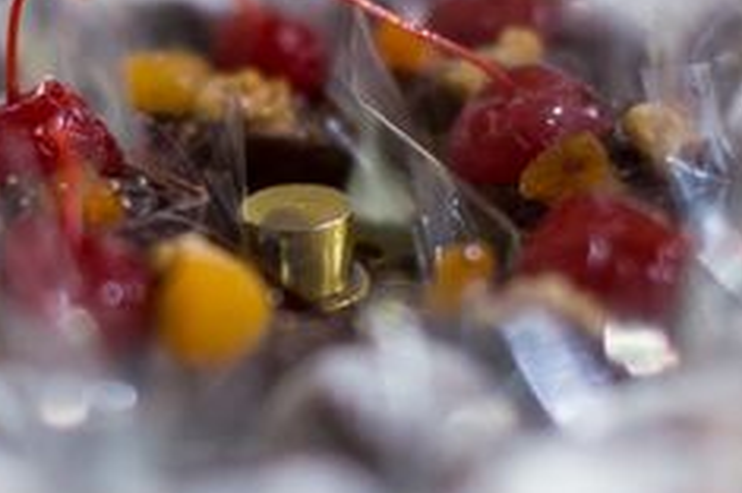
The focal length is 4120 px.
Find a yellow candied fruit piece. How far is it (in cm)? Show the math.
Pixel: (209, 304)
Edges: (175, 241), (238, 361)
Size in pixels = sqrt((238 - 175)^2 + (361 - 241)^2) = 136 px
Real size ≈ 1.7 cm
Distance = focal length * real size / size in pixels = 4120 * 1.7 / 136 = 51.5 cm
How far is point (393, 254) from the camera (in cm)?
55.3
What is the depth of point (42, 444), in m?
0.48
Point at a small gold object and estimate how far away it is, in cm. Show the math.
Pixel: (304, 244)
Edges: (263, 191), (352, 301)
Size in pixels = sqrt((352 - 263)^2 + (301 - 191)^2) = 141 px
Real size ≈ 1.9 cm
Distance = focal length * real size / size in pixels = 4120 * 1.9 / 141 = 55.5 cm
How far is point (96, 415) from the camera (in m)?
0.48
